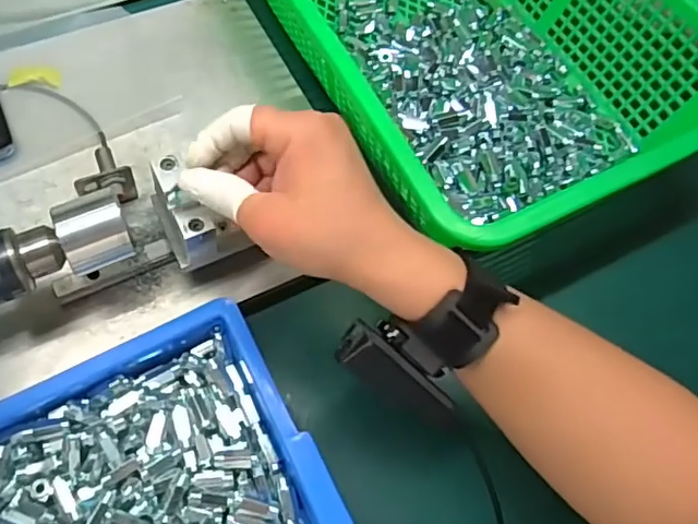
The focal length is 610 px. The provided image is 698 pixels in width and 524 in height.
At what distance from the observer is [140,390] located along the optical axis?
39.8cm

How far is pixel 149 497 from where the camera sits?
1.234ft

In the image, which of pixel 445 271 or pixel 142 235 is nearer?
pixel 445 271

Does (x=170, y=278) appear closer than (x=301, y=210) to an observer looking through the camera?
No

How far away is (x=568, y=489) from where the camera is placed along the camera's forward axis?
0.37 metres

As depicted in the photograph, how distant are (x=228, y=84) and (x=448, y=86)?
0.19 metres

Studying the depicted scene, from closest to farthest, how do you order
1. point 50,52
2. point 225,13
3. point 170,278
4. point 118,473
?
point 118,473 < point 170,278 < point 50,52 < point 225,13

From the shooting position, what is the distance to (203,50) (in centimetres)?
51.1

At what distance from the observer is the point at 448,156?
482mm

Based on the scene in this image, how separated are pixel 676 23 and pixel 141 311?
0.48 m

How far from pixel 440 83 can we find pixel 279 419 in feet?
1.02

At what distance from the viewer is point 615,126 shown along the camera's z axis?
1.876 ft

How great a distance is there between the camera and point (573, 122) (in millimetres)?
566

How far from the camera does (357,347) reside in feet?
1.16

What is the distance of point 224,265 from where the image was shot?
0.43 m

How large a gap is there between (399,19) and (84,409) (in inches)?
17.73

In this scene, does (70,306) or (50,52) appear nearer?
(70,306)

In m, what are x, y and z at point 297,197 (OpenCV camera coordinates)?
(-0.028, -0.035, 0.322)

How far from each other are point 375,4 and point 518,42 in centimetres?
14.3

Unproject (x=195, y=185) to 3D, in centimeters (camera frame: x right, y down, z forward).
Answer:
(-8.7, -4.4, 33.8)

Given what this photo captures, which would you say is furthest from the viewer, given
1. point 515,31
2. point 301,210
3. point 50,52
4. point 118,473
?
point 515,31

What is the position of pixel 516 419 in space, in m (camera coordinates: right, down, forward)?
(0.093, 0.087, 0.367)

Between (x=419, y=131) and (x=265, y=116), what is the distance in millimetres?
192
